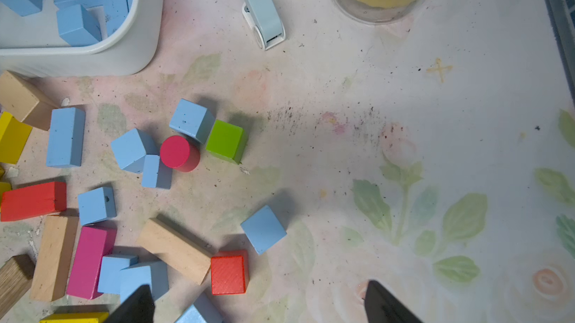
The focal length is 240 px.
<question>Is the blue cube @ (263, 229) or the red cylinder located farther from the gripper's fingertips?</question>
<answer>The red cylinder.</answer>
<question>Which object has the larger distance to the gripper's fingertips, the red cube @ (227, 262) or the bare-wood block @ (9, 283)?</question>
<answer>The bare-wood block.</answer>
